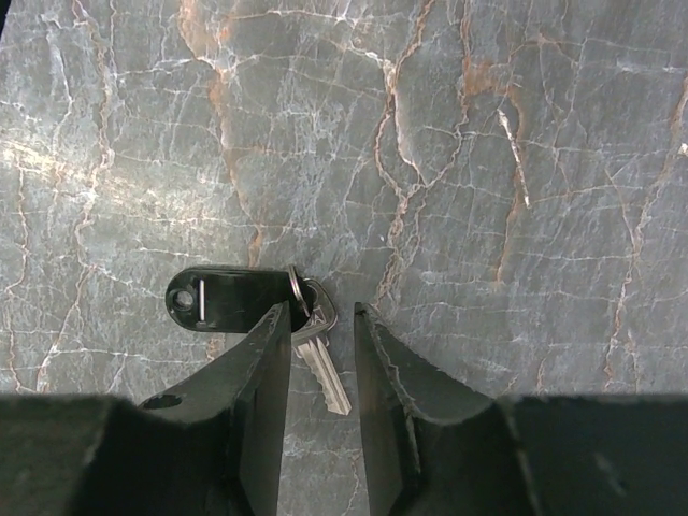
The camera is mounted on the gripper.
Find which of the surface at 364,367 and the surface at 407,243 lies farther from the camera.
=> surface at 407,243
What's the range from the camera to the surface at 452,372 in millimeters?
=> 170
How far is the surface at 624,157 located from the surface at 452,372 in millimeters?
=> 94
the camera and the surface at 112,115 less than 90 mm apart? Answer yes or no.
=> no
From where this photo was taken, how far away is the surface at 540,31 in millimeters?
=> 146
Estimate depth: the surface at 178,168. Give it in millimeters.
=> 144
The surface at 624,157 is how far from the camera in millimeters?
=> 158
